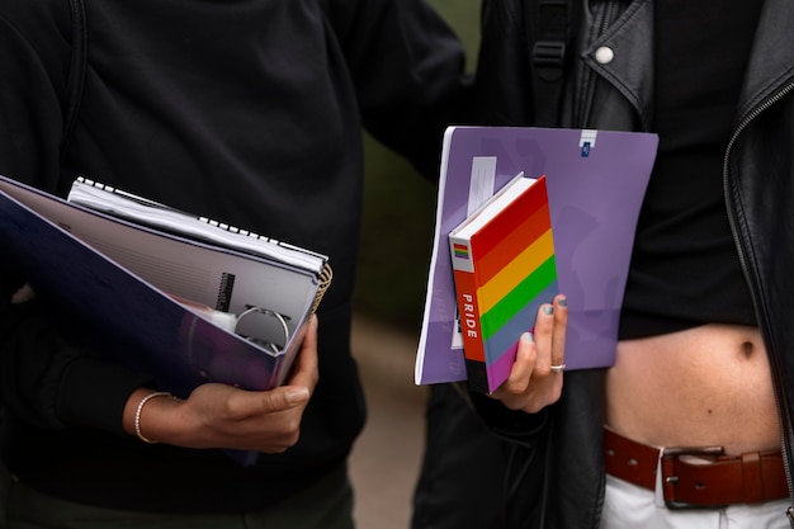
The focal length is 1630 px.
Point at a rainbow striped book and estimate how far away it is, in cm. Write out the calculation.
Position in the image: (502, 275)
Opposite edges: (480, 390), (520, 174)
Size in the image = √((520 - 480)² + (390 - 174)²) = 220 px
True size ≈ 20.9 cm
Depth = focal length · true size / size in the image = 1630 · 20.9 / 220 = 154.8 cm
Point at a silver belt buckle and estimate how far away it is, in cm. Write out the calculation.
Position in the image: (675, 478)
Opposite edges: (679, 509), (691, 447)
Size in the image = √((691 - 679)² + (509 - 447)²) = 63 px
True size ≈ 6.6 cm
Depth = focal length · true size / size in the image = 1630 · 6.6 / 63 = 170.8 cm
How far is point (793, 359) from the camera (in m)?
1.620
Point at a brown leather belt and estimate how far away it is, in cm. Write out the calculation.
Position in the image: (698, 472)
Opposite edges: (604, 459), (788, 487)
Size in the image = √((788 - 604)² + (487 - 459)²) = 186 px
True size ≈ 19.1 cm
Depth = focal length · true size / size in the image = 1630 · 19.1 / 186 = 167.4 cm
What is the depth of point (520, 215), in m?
1.549
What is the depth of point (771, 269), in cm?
163.6
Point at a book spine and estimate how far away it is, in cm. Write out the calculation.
Position in the image: (469, 315)
Opposite edges: (458, 237), (481, 392)
Size in the image = √((481 - 458)² + (392 - 237)²) = 157 px
True size ≈ 14.8 cm
Depth = focal length · true size / size in the image = 1630 · 14.8 / 157 = 153.7 cm
